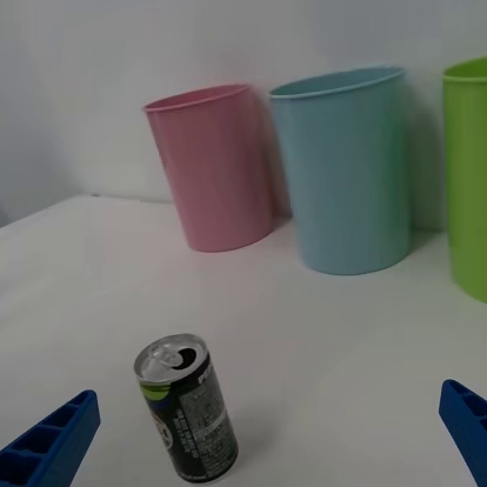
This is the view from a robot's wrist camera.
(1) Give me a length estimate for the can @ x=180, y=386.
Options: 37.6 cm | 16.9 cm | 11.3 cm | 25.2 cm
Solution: 11.3 cm
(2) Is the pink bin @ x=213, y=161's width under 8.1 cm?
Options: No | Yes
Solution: No
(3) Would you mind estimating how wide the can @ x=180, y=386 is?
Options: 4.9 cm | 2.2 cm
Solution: 4.9 cm
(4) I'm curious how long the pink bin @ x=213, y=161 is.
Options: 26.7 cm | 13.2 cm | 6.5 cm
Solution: 26.7 cm
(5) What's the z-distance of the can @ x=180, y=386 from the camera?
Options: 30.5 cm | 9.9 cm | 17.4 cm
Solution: 30.5 cm
